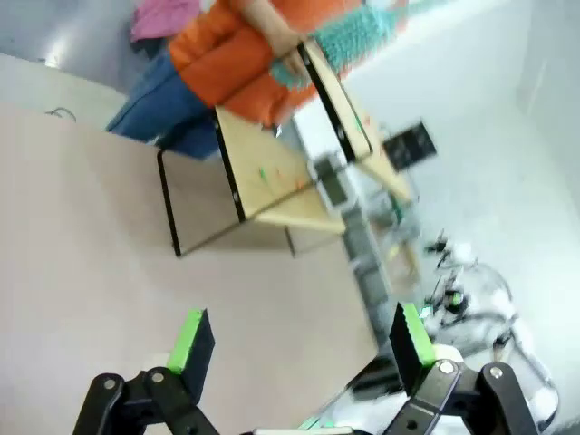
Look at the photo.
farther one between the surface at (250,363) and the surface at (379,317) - the surface at (379,317)
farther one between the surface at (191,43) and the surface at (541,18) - the surface at (541,18)
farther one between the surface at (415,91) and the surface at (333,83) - the surface at (415,91)
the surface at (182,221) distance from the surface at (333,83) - 14 in
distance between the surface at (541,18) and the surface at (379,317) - 104 in
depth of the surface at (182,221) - 23 in
